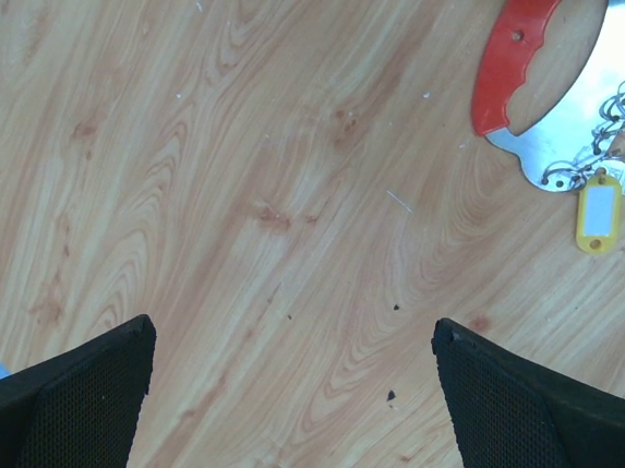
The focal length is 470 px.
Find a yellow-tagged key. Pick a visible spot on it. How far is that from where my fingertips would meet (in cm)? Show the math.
Where the fingertips would meet: pixel (290, 316), depth: about 14.9 cm
Yellow-tagged key: pixel (601, 193), depth: about 28.4 cm
Ahead = object depth - fingertip depth = 28.4 - 14.9 = 13.5 cm
Right of the fingertips: about 18.9 cm
Down from the fingertips: about -5.8 cm
Total distance = sqrt(ahead^2 + right^2 + down^2) = sqrt(13.5^2 + 18.9^2 + (-5.8)^2) = 23.9 cm
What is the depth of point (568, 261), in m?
0.303
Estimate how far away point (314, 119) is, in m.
0.332
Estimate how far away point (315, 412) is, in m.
0.397
